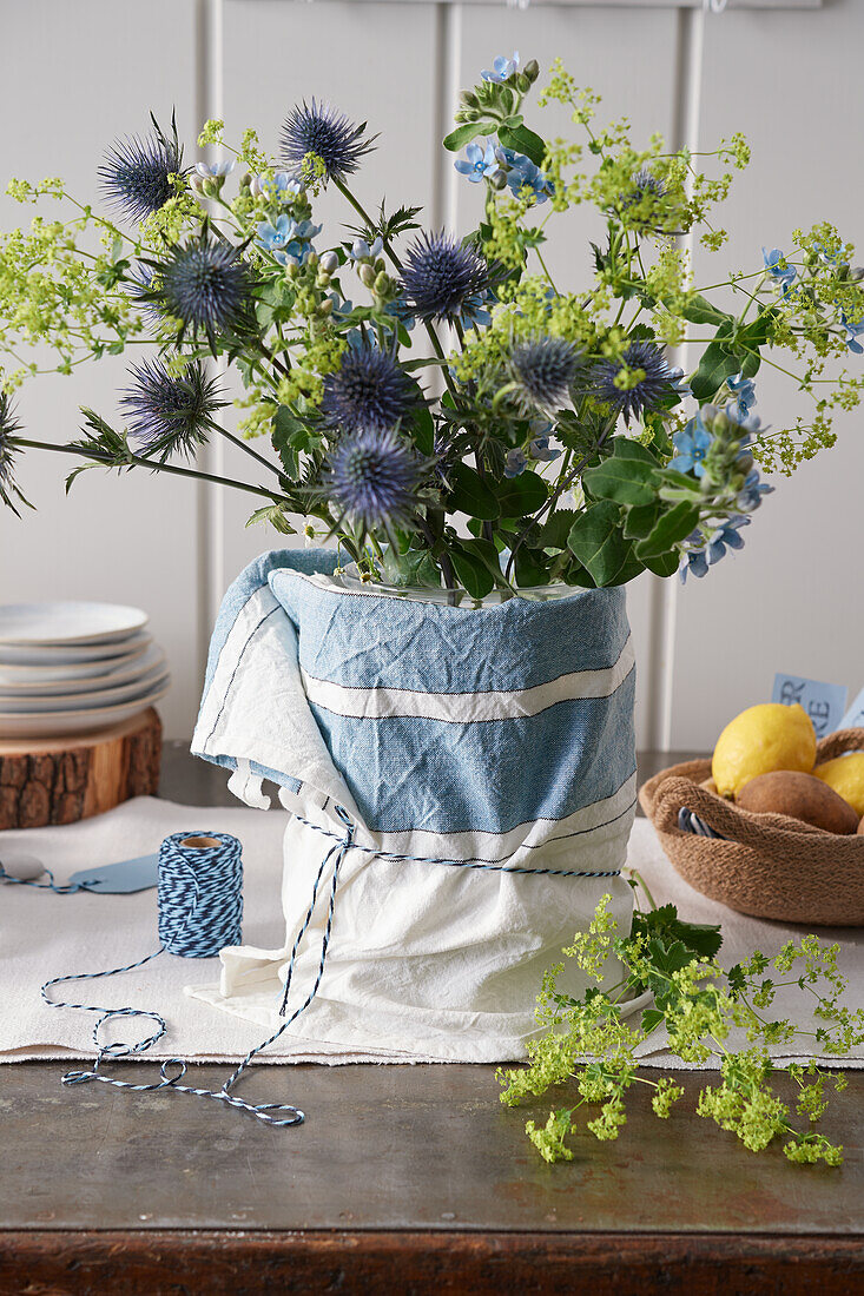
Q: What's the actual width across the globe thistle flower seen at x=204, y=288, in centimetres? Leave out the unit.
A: 5.6
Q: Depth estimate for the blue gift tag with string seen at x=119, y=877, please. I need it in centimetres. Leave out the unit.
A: 136.6
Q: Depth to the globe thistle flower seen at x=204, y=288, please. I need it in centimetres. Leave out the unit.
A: 96.9
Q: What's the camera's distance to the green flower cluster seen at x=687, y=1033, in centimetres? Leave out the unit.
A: 100.4
